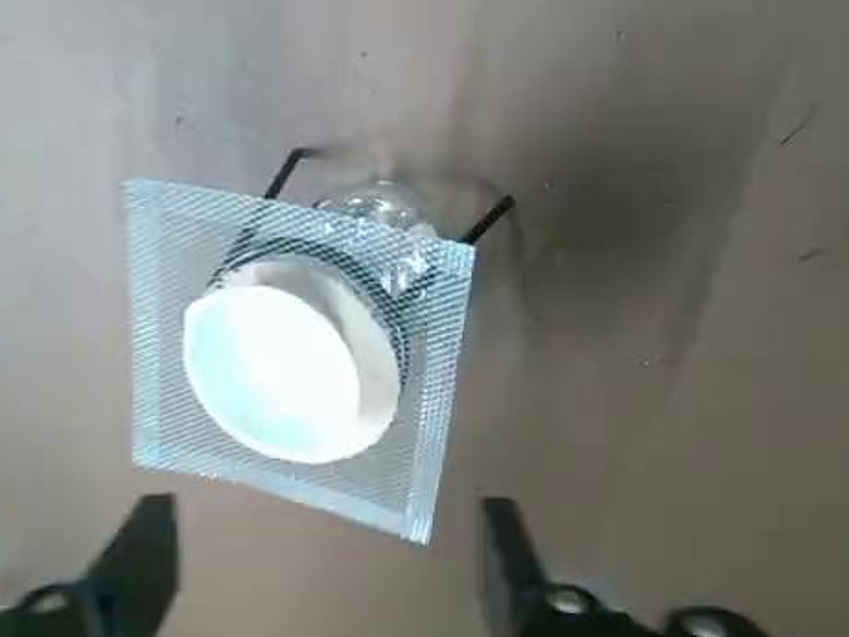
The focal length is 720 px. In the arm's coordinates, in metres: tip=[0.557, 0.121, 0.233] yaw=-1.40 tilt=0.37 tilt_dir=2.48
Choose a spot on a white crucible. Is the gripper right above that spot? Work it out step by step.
White crucible: at (291, 367)
Spot straight below the gripper: (426, 330)
Gap right in the image ≈ -0.044 m
Gap up in the image ≈ -0.012 m
Image right, in the arm's axes = (cos(yaw), sin(yaw)) = (cos(-1.40), sin(-1.40)) = (0.170, -0.985)
Image up, in the arm's axes = (-sin(yaw), cos(yaw)) = (0.985, 0.170)
Move = gap right × image right + gap up × image up = -0.044 × (0.170, -0.985) + (-0.012) × (0.985, 0.170) = (-0.019, 0.041) m
Target = tip + move = (0.557, 0.121) + (-0.019, 0.041) = (0.538, 0.162) m
Distance to move = √((-0.019)² + 0.041²) = 0.045 m
Lined up (within 0.02 m)? 0.045 ≥ 0.02, so no
